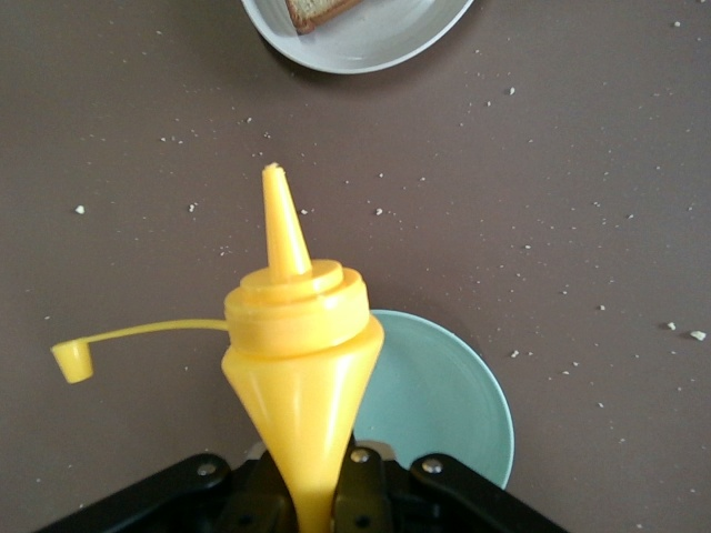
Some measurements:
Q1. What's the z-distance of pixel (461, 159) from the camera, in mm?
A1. Looks like 324 millimeters.

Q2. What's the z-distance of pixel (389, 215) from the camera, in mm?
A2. Looks like 343 millimeters.

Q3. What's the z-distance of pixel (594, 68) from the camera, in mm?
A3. Looks like 295 millimeters.

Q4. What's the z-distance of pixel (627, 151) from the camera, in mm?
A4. Looks like 296 millimeters.

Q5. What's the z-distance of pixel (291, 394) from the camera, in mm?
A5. Looks like 104 millimeters.

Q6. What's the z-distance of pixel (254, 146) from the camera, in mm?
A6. Looks like 366 millimeters.

